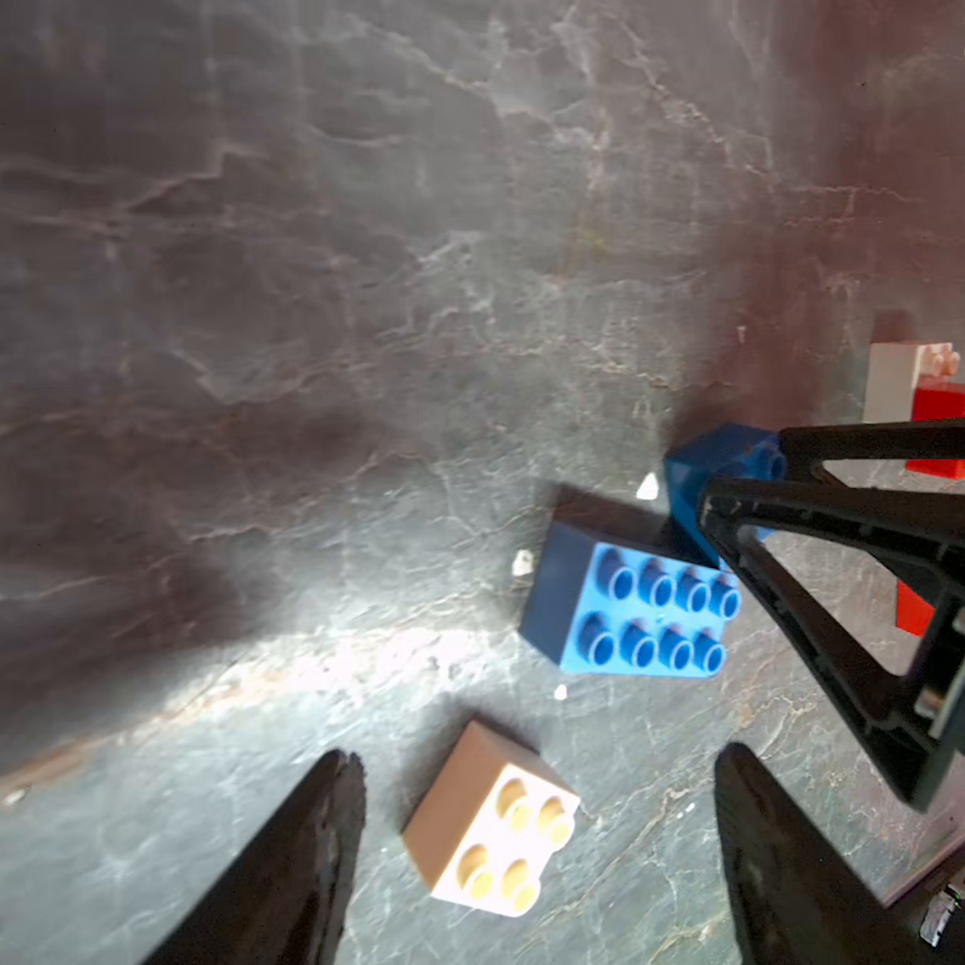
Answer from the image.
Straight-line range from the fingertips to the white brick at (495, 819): 0.055 m.
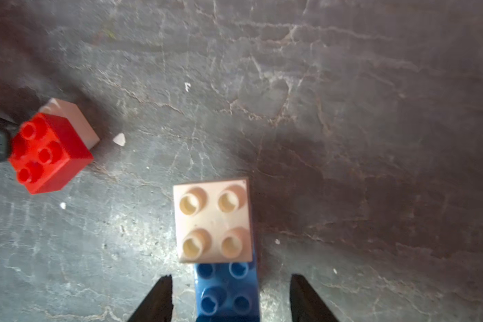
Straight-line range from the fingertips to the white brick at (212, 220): 0.028 m.
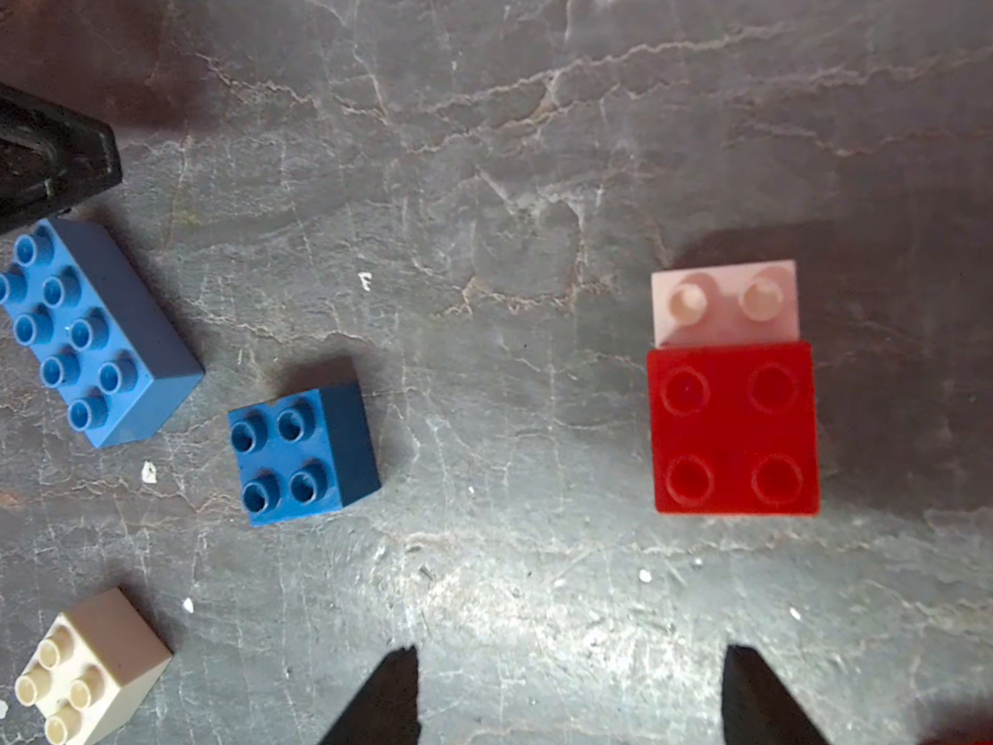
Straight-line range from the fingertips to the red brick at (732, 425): 0.054 m.
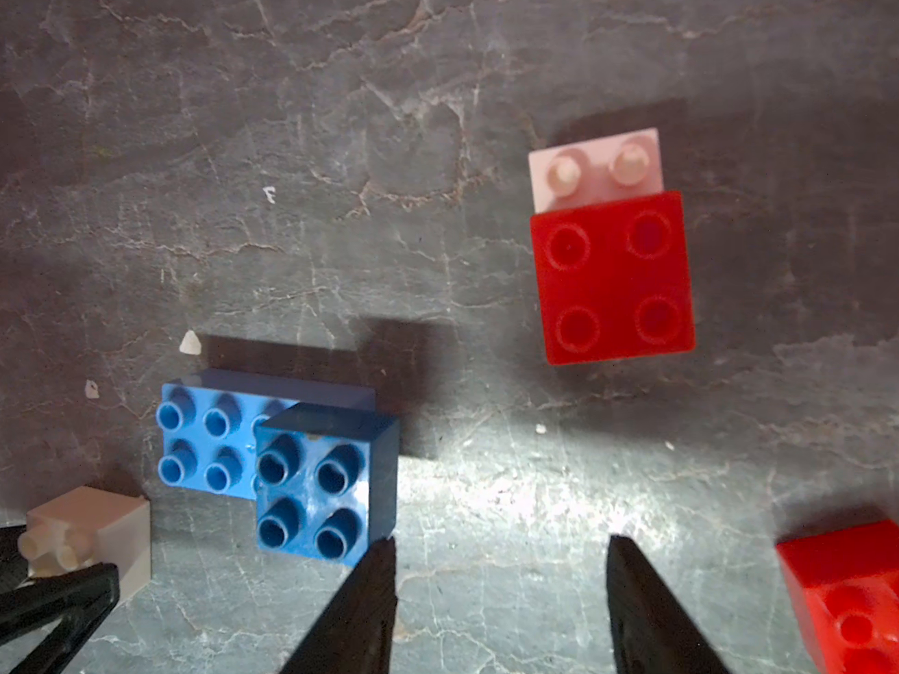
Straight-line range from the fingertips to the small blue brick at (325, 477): 0.048 m.
